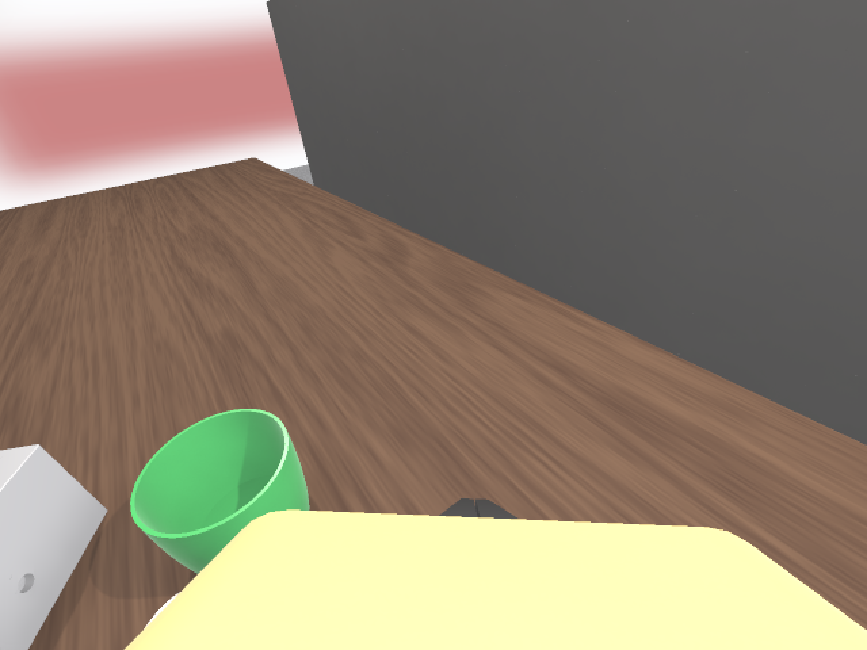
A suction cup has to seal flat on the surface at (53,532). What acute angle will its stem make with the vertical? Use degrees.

90

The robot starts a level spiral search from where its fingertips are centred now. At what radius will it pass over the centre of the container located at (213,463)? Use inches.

5.8

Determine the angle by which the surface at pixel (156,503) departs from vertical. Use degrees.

2

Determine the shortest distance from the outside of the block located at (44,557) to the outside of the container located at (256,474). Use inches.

2.5

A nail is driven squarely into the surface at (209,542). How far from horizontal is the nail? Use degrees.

1

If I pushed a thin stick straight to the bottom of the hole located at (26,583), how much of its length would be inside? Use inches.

0.2

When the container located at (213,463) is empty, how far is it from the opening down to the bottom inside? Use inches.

2.3

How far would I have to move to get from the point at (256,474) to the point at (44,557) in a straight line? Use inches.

4.3

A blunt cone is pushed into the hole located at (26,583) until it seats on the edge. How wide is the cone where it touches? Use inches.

0.3

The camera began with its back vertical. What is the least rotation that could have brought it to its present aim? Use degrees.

35

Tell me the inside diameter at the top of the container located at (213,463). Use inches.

2.9

